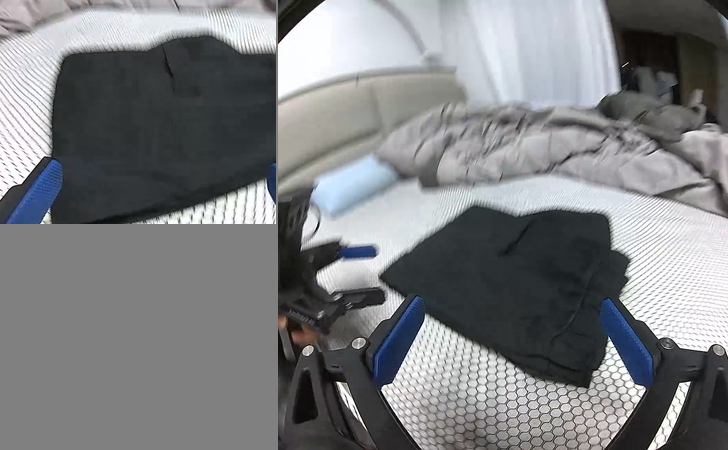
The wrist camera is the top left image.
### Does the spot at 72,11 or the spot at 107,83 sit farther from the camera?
spot at 72,11

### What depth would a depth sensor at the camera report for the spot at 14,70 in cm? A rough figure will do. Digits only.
32

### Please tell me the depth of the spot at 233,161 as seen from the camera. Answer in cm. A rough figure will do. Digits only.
20

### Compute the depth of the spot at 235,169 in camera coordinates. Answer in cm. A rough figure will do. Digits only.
20

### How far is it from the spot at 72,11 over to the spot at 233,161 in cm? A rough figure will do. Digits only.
49

